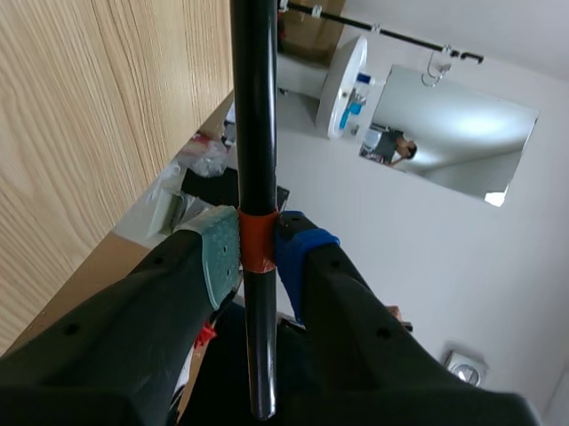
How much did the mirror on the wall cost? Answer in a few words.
Can't tell from the photo.
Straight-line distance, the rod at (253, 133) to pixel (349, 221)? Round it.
218 centimeters.
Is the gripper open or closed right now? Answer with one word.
Closed
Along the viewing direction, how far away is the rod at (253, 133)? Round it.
11 centimeters.
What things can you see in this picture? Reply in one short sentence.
I can see a black rod with an orange band, gripper fingers, a wood-grain surface, a mirror on a white wall, a small shelf and some clutter below.
